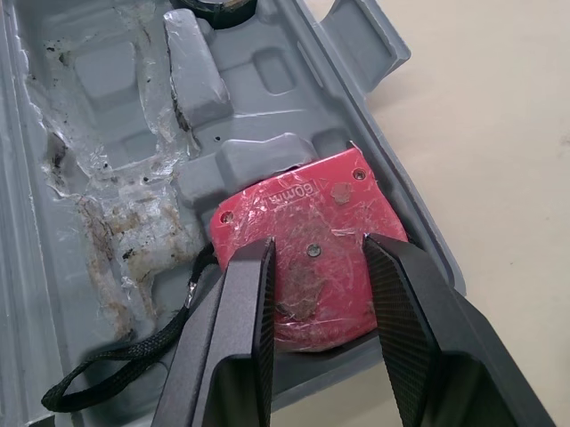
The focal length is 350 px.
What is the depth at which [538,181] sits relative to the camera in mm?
139

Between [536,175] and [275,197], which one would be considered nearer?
[275,197]

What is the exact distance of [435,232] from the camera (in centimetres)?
10.8

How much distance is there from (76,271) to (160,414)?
0.271 feet

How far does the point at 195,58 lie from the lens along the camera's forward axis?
14.7 centimetres

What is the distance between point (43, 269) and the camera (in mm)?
114

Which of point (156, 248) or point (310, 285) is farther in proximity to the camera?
point (156, 248)

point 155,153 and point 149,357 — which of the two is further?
point 155,153

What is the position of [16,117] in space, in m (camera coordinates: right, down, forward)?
(-0.107, -0.039, 0.137)

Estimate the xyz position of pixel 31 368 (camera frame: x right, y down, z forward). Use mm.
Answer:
(-75, 45, 102)

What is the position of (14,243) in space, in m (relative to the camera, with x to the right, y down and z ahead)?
(-0.091, 0.009, 0.116)

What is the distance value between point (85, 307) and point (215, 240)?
0.048 meters

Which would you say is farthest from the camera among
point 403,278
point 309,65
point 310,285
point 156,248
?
point 309,65

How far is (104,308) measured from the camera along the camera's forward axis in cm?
11.3

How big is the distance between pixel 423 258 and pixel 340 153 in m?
0.057

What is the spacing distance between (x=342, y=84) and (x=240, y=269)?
0.301 ft

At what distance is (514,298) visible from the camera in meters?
0.122

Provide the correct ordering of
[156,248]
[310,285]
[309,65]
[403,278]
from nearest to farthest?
[403,278]
[310,285]
[156,248]
[309,65]

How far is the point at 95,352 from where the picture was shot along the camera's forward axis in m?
0.105

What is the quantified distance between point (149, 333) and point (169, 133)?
7.9cm

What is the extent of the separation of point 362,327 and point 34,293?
0.103 m

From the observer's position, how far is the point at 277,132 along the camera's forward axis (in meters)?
0.139

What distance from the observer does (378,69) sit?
12.6 centimetres
